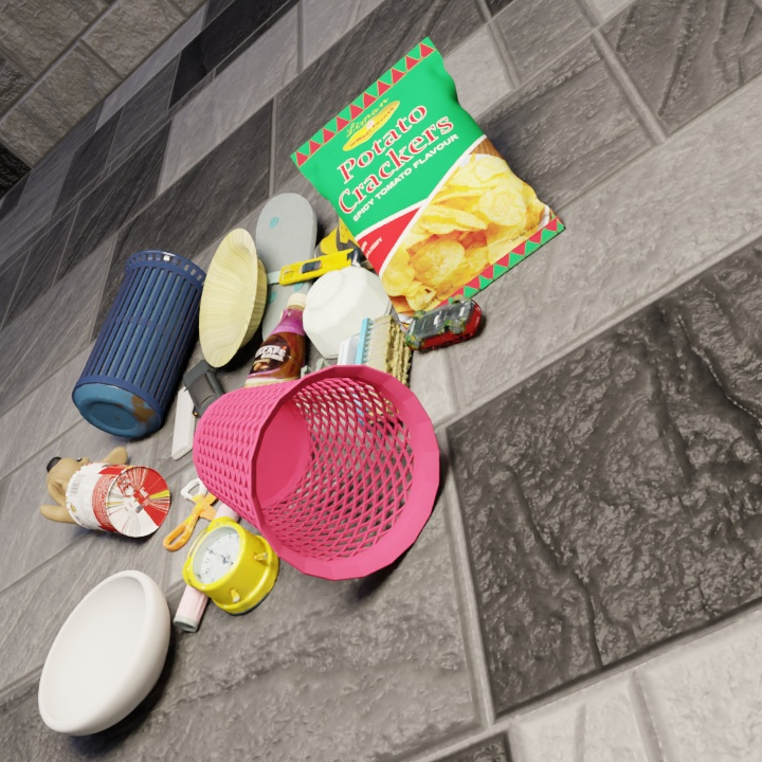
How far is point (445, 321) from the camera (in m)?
0.972
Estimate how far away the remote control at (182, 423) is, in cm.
130.0
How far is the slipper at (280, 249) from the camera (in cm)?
130.5
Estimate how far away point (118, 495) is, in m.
1.172
